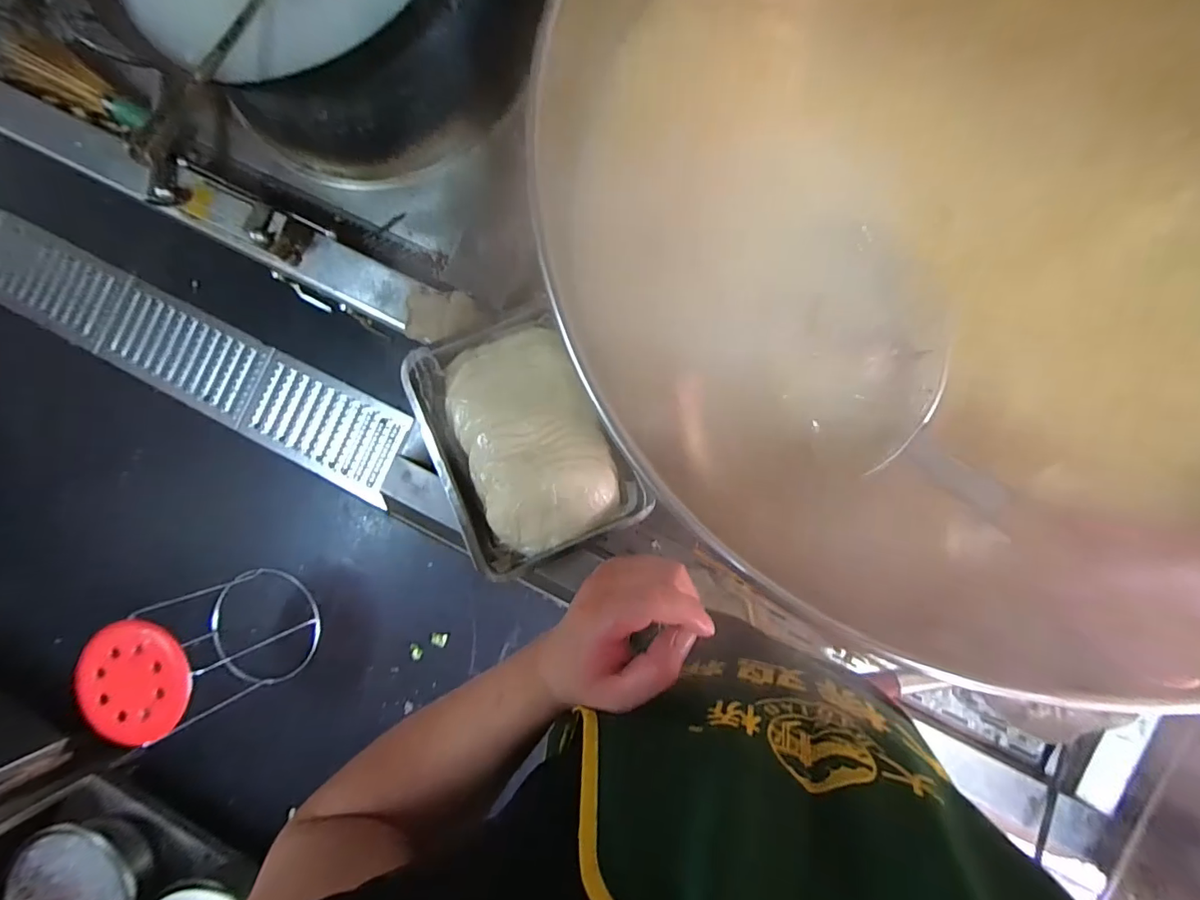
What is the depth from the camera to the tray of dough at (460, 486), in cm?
72.5
